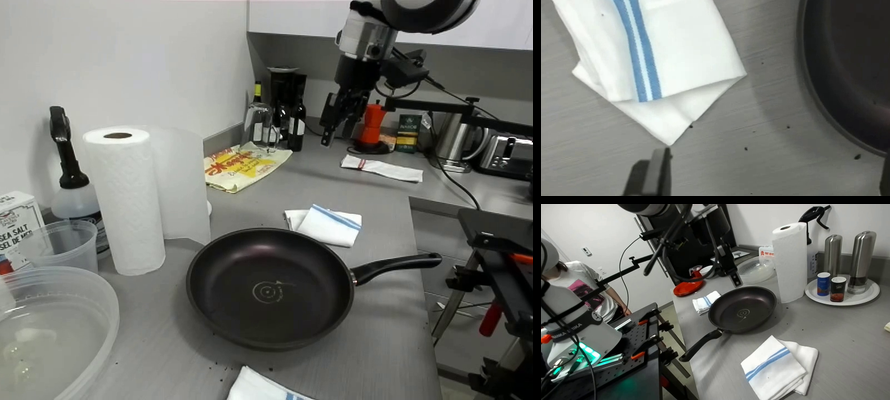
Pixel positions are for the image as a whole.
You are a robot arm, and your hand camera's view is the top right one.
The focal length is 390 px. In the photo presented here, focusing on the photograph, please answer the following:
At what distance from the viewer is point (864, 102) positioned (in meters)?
0.430

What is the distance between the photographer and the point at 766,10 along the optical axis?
0.402 metres

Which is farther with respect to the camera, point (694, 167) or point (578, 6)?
point (694, 167)

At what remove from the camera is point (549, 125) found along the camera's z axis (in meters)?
0.466

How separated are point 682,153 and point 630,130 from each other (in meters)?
0.071

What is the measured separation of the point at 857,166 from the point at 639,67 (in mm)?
293

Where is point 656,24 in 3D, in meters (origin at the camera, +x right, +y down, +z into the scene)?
(-0.057, -0.071, 0.376)

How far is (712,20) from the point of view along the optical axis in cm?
38.7

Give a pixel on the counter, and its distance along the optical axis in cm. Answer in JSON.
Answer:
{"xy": [717, 176], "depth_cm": 49.5}

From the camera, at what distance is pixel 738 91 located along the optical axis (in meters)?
0.442

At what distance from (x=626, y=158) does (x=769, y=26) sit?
0.239 m

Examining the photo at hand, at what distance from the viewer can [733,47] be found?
405 mm

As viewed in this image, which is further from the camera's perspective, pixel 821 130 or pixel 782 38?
pixel 821 130

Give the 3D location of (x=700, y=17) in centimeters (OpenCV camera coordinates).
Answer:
(-1.5, -7.9, 38.3)

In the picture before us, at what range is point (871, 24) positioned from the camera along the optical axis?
1.295 feet

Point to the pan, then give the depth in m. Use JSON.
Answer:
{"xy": [876, 49], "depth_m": 0.406}

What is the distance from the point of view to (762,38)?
0.414m

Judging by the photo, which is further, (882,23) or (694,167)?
(694,167)

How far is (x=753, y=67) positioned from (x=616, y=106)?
16.4cm
